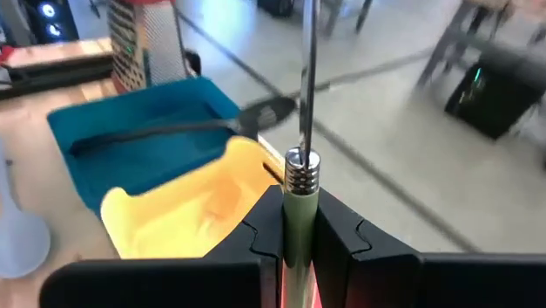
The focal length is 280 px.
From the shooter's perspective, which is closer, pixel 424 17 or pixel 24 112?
pixel 24 112

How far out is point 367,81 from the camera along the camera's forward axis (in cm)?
256.9

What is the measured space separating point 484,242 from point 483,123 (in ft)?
3.624

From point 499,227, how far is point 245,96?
180.2 centimetres

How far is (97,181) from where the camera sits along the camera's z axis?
0.405 m

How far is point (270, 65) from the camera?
8.340 feet

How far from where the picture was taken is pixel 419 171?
181.9 centimetres

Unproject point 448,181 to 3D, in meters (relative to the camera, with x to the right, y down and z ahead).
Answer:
(1.116, 0.172, 1.797)

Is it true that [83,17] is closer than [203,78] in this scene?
No

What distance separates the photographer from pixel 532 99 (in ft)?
6.247

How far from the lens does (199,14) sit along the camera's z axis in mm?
3183

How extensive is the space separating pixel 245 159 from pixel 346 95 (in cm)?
210.5

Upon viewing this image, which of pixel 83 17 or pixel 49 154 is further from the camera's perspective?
pixel 83 17

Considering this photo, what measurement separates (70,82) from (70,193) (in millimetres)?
273

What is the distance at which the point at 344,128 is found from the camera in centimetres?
203.3

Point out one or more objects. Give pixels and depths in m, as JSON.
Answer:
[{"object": "thin metal shaft", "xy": [306, 74], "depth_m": 0.075}, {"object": "metal collar", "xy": [297, 169], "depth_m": 0.077}, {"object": "pale green handle", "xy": [296, 215], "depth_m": 0.082}]

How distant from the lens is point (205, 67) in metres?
2.366

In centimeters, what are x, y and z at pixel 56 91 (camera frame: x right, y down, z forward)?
(-41.0, -11.8, 52.7)
